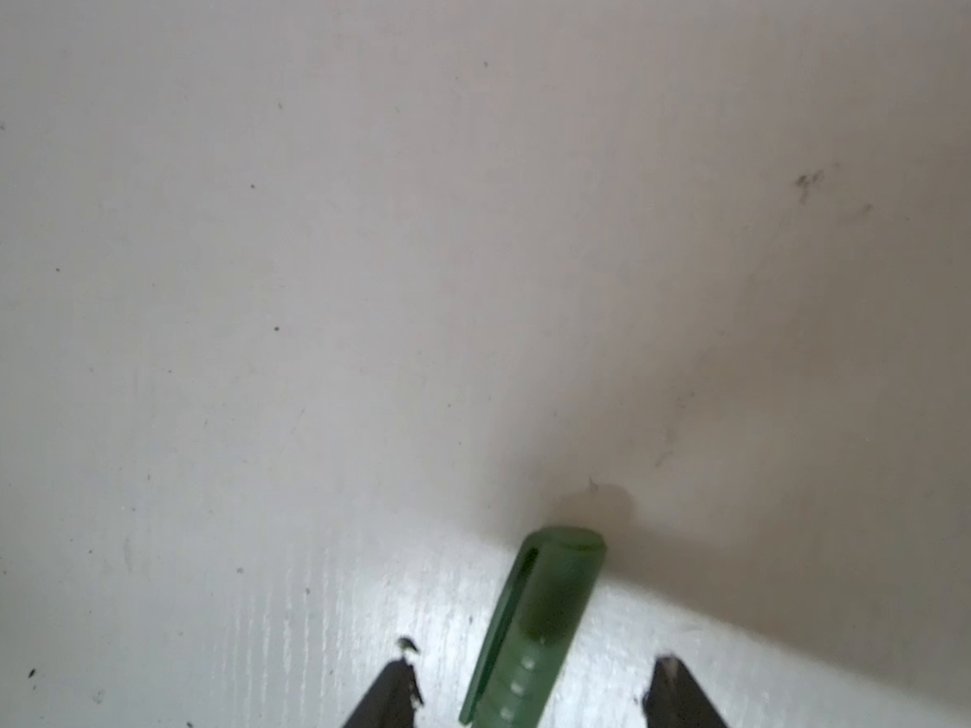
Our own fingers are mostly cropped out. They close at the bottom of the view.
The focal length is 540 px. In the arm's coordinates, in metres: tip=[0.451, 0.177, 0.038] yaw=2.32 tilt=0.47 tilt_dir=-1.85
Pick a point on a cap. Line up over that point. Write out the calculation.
Cap: pixel (532, 658)
Spot straight below the gripper: (544, 646)
Offset right in the image ≈ -0.003 m
Offset up in the image ≈ -0.002 m
Image right, in the arm's axes = (cos(yaw), sin(yaw)) = (cos(2.32), sin(2.32)) = (-0.681, 0.732)
Image up, in the arm's axes = (-sin(yaw), cos(yaw)) = (-0.732, -0.681)
Move = offset right × image right + offset up × image up = -0.003 × (-0.681, 0.732) + (-0.002) × (-0.732, -0.681) = (0.004, -0.001) m
Target = tip + move = (0.451, 0.177) + (0.004, -0.001) = (0.455, 0.176) m
Distance to move = √(0.004² + (-0.001)²) = 0.004 m
Already lined up (within 0.02 m)? 0.004 < 0.02, so yes
